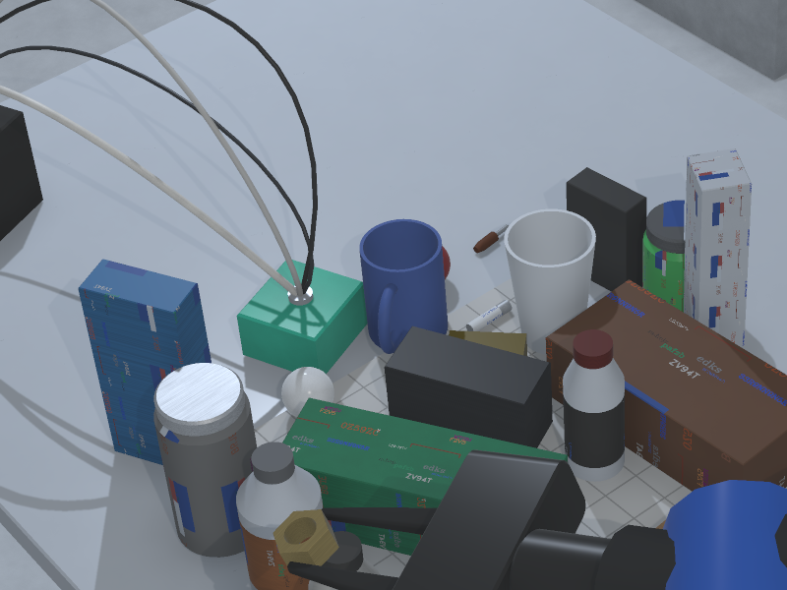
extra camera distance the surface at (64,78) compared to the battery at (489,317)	0.3 m
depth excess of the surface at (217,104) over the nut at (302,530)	0.8 m
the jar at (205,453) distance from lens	1.5 m
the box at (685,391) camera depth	1.6 m
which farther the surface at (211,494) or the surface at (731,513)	the surface at (211,494)
